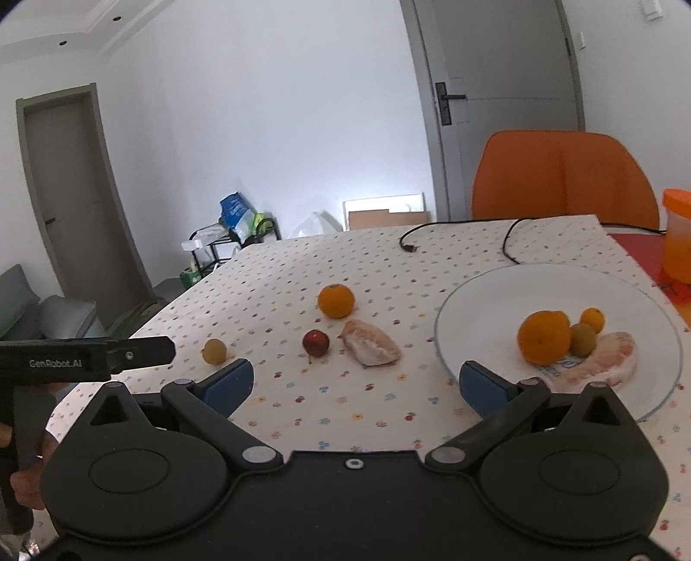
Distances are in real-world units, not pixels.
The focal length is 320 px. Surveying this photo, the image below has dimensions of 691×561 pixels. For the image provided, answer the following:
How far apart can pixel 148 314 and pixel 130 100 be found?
5.830 feet

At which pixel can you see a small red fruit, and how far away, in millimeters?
[315, 342], 286 millimeters

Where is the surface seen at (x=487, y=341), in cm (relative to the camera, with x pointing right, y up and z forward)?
(11.0, -4.7, 25.0)

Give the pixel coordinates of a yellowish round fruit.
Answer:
(215, 351)

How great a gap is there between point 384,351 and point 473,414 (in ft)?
0.296

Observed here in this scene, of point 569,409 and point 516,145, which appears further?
point 516,145

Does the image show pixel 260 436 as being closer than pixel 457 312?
Yes

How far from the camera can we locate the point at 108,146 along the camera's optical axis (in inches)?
80.10

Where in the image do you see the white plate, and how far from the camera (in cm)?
[484, 298], 27.7 cm

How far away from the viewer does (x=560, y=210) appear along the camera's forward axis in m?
0.628

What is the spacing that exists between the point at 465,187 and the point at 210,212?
5.631ft

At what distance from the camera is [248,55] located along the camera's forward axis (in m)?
1.523

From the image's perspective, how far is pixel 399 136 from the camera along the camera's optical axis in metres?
1.583

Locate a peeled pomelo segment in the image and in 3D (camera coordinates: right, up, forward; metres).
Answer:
[372,342], at (0.014, -0.048, 0.268)

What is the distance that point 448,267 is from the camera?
40.3 cm

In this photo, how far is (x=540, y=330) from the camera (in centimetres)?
20.7

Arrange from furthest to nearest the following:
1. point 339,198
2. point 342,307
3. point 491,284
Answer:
point 339,198
point 342,307
point 491,284

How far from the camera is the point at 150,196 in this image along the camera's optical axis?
7.225ft

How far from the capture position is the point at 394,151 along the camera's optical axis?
5.354 ft

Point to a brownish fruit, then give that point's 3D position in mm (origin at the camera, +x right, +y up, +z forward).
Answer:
(583, 340), at (176, -43, 200)

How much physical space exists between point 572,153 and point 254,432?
2.687ft

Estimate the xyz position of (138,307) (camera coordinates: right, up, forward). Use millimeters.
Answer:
(-1854, -190, 2310)
